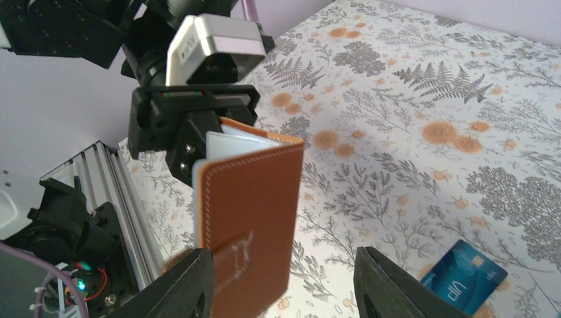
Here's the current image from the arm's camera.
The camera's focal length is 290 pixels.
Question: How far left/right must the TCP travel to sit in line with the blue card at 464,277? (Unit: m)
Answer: right by 0.194m

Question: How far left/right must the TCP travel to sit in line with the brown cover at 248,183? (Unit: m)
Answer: left by 0.018m

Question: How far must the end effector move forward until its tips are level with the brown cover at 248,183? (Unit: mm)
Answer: about 39mm

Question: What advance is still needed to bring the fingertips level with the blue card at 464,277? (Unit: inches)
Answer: about 6.2in

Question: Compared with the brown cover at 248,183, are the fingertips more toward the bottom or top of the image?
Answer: bottom

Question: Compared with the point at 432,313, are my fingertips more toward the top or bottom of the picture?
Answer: top

